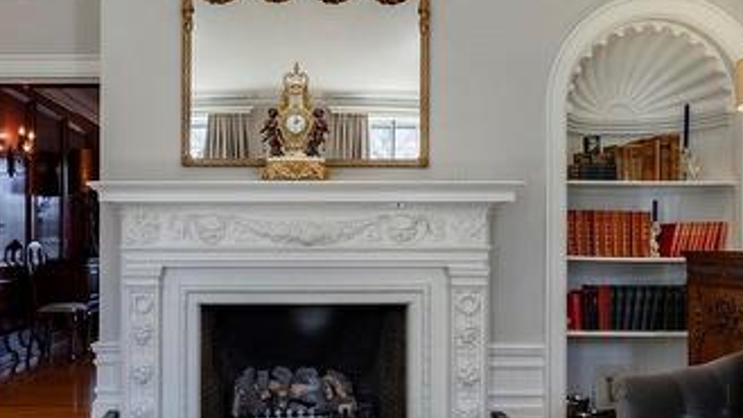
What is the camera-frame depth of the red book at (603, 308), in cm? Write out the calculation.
Edge pixels: (603, 285), (603, 331)
Actual span parallel to the image plane ≈ 24.1 cm
Apparent span = 331 - 285 = 46 px
Focal length ≈ 720 px
Distance from the camera = focal length · actual span / apparent span = 720 · 24.1 / 46 = 377.2 cm
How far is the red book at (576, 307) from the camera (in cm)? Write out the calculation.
Edge pixels: (574, 288), (575, 331)
Actual span parallel to the image plane ≈ 22.3 cm
Apparent span = √((575 - 574)² + (331 - 288)²) = 43 px
Distance from the camera = focal length · actual span / apparent span = 720 · 22.3 / 43 = 373.4 cm
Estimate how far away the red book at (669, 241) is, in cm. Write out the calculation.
Edge pixels: (668, 223), (668, 257)
Actual span parallel to the image plane ≈ 18.4 cm
Apparent span = 257 - 223 = 34 px
Distance from the camera = focal length · actual span / apparent span = 720 · 18.4 / 34 = 389.6 cm
